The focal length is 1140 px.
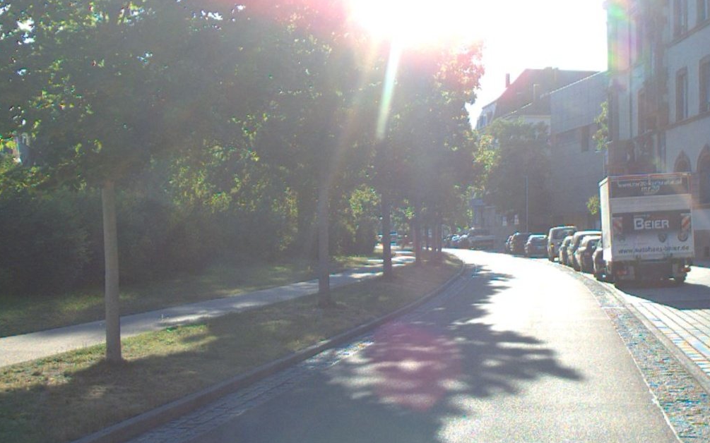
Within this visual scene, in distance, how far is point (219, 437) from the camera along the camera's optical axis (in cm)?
903

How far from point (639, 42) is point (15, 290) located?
48.9 meters

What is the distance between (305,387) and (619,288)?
68.1 feet

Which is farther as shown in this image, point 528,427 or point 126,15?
point 126,15

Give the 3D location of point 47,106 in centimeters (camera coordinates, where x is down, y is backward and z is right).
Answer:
(-103, -1101, -290)

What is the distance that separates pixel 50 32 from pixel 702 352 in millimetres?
8660

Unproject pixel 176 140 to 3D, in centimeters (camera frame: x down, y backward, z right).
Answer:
(-73, -1082, -166)

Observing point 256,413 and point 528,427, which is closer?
point 528,427

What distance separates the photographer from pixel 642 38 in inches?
2442

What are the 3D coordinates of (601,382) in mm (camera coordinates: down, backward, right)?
(1601, -11712, 2561)

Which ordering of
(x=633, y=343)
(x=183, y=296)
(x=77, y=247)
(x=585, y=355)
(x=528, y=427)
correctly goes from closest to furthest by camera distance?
1. (x=528, y=427)
2. (x=585, y=355)
3. (x=633, y=343)
4. (x=77, y=247)
5. (x=183, y=296)

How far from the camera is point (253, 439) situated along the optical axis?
8.79 meters

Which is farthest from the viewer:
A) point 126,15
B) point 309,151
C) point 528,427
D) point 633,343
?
point 309,151

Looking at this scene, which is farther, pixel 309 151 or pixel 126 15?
pixel 309 151

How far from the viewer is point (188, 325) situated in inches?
740

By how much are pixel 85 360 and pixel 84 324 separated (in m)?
5.93

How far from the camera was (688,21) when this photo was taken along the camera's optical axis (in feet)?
183

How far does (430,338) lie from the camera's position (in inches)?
691

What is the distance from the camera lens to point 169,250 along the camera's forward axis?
32.0 meters

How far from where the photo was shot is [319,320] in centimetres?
2045

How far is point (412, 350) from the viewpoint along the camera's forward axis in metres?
15.6

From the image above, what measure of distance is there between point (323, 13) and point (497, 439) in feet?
43.8

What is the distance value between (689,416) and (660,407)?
1.78 ft
